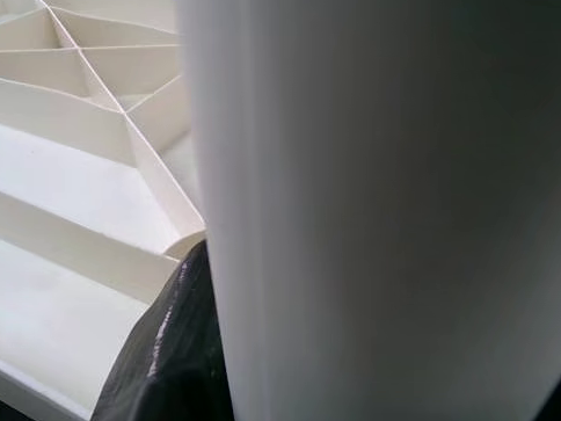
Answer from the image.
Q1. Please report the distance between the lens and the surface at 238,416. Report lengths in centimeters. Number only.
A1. 6.2

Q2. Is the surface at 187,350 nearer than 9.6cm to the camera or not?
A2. yes

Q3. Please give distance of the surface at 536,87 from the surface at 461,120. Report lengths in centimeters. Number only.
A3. 0.7

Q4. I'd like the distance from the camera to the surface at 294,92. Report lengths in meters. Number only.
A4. 0.047

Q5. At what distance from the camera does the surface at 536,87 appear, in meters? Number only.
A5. 0.041

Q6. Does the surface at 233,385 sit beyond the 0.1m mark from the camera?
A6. no

